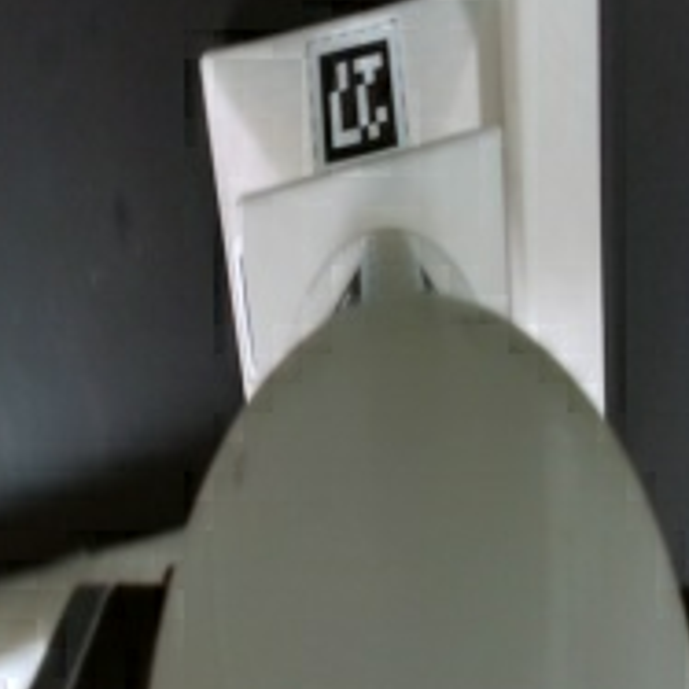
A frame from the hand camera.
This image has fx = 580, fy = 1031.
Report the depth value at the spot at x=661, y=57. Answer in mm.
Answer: 177
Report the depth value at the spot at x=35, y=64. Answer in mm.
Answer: 181
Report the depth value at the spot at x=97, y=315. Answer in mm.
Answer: 196
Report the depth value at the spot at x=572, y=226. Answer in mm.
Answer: 157
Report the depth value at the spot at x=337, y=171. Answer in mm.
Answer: 125
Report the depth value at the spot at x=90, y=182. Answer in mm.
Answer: 187
